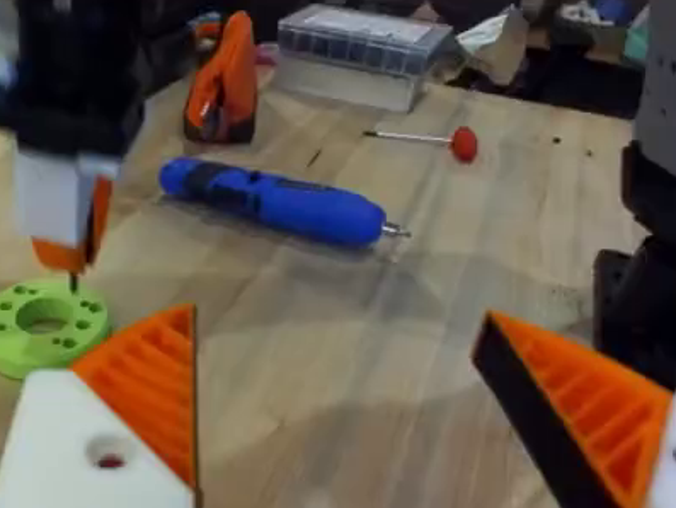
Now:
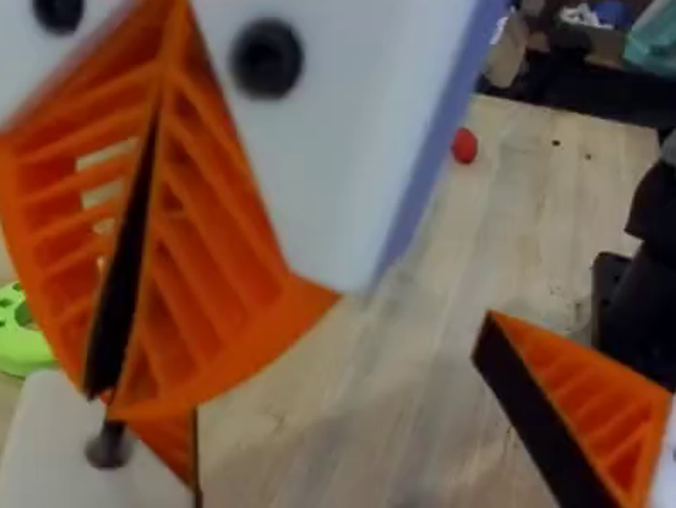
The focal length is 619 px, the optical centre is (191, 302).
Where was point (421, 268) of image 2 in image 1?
[422, 268]
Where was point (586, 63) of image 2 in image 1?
[586, 60]
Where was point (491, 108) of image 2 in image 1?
[491, 105]
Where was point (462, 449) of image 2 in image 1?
[463, 449]
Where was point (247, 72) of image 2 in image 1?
moved
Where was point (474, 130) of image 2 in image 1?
[474, 129]
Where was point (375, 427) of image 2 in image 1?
[376, 427]
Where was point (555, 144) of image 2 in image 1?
[556, 141]
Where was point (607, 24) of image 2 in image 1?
[607, 21]
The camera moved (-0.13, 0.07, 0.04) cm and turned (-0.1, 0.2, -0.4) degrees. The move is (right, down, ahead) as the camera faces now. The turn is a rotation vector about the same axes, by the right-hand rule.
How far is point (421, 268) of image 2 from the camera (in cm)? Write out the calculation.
Match in image 1: (422, 268)
Lens distortion: small
Corrected for the turn = (422, 268) rotated by (0.1, -0.2, 0.4) degrees = (420, 269)
Parallax in x = 420 - 421 = -1 px, too small to triangulate
Depth by eye: about 51.7 cm
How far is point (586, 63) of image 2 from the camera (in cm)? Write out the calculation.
Match in image 1: (586, 60)
Lens distortion: small
Corrected for the turn = (586, 60) rotated by (0.1, -0.2, 0.4) degrees = (585, 62)
Parallax in x = 585 - 586 = -1 px, too small to triangulate
Depth by eye: about 129.6 cm
